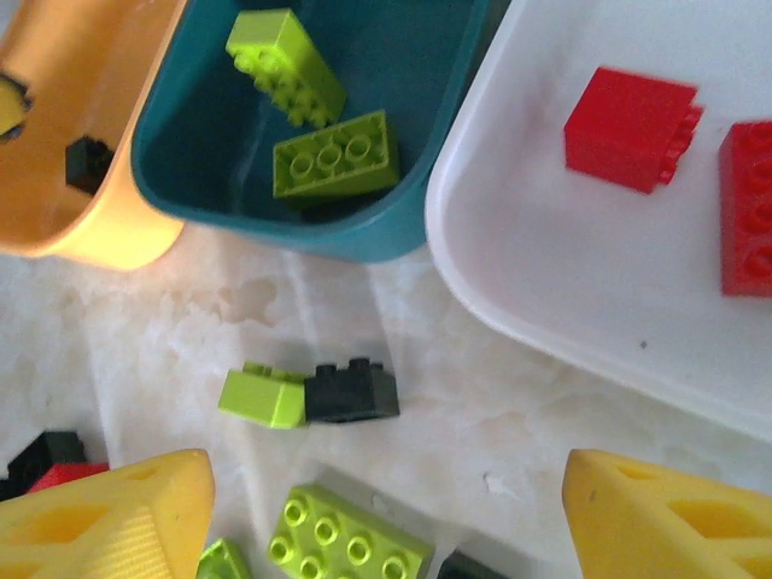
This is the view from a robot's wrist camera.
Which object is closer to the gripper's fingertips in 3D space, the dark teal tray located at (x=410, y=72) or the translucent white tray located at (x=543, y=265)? translucent white tray
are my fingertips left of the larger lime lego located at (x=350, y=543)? no
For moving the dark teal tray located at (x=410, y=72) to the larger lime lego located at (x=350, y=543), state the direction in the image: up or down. down
